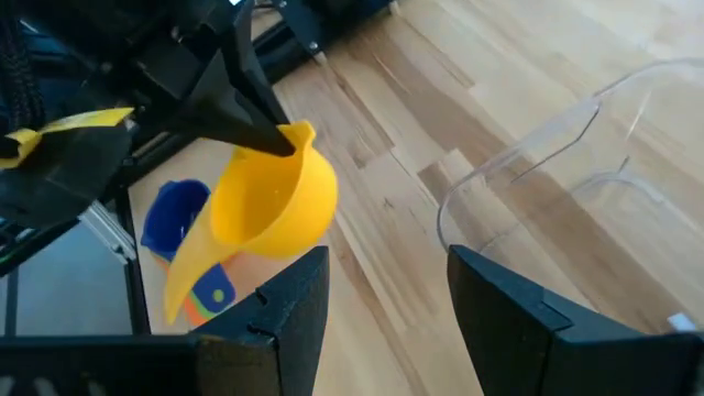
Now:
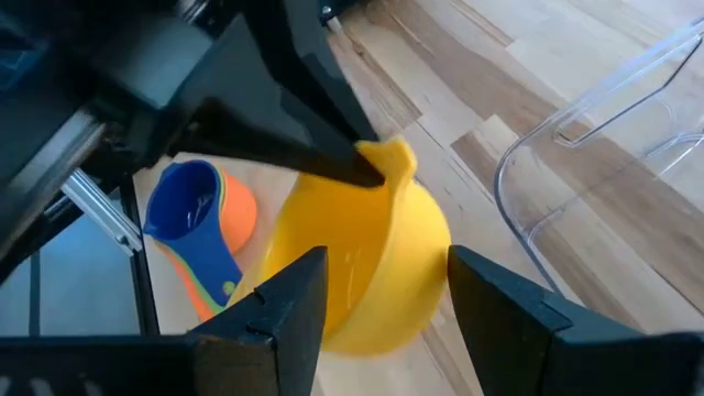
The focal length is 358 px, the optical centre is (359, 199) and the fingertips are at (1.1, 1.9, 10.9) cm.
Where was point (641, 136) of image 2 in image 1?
[574, 172]
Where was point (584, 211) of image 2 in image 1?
[524, 235]
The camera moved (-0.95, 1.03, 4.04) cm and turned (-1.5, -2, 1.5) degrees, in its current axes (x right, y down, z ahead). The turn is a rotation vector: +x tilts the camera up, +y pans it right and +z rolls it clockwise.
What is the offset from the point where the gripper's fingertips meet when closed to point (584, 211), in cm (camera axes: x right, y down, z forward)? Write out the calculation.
Match in image 1: (524, 235)
Lens distortion: small
With the camera's turn undone = (524, 235) rotated by (1.5, 2, -1.5) degrees = (540, 222)
Shift in x = 540 - 584 = -44 px
Pixels from centre = 540 - 359 = 181 px
Depth = (focal length * move right - pixels from centre * move ahead) / shift = (358 * (-0.95) - 181 * 4.04) / (-44) = (-340.1 - 731.24) / (-44) = -1071.34 / (-44) = 24.3 cm
Right of the camera: about 15.5 cm
Down from the camera: about 0.9 cm
From the fingertips = (right, down, depth) - fingertips = (15.5, 0.9, 24.3) - (1.1, 1.9, 10.9) = (14.4, -1.0, 13.4) cm
If I closed now, would that point be between the fingertips? no
